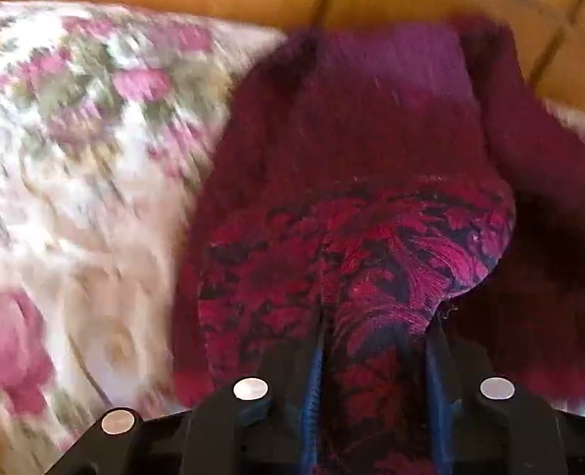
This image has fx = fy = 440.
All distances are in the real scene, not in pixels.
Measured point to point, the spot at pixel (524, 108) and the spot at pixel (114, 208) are 42.8 cm apart.
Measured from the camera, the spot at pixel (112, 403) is 17.0 cm away.
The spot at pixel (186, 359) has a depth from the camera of 17.6 cm.
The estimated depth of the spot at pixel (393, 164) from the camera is 28.5 cm.
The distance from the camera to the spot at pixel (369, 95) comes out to 33.0 cm.
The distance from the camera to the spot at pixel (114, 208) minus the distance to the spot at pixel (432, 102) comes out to -11.6 cm.
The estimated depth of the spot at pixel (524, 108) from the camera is 42.9 cm.
